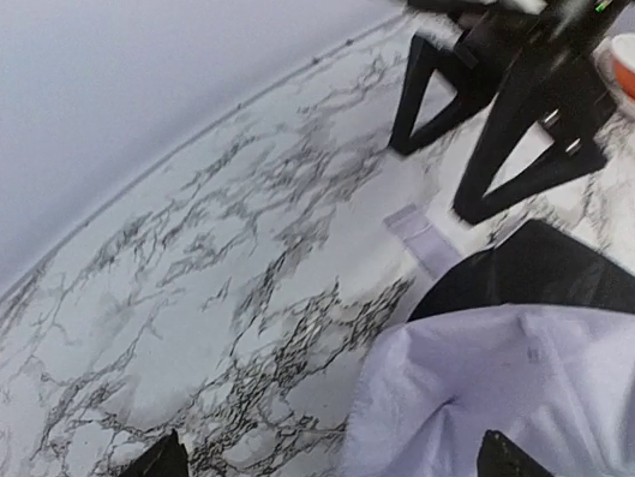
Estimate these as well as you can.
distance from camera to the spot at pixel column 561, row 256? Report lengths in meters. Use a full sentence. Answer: Measured from the camera, the spot at pixel column 561, row 256 is 0.250 meters away.
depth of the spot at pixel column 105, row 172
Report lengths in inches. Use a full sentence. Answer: Seen from the camera, the spot at pixel column 105, row 172 lies at a depth of 17.7 inches.
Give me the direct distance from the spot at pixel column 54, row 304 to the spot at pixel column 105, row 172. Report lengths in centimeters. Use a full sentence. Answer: The distance separating the spot at pixel column 54, row 304 and the spot at pixel column 105, row 172 is roughly 17.4 centimeters.
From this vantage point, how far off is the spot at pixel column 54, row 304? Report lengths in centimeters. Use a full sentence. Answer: From the lens, the spot at pixel column 54, row 304 is about 36.4 centimeters away.
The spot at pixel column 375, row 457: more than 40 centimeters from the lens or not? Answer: No
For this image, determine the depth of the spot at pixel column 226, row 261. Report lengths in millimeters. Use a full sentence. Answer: The range from the camera to the spot at pixel column 226, row 261 is 346 millimeters.
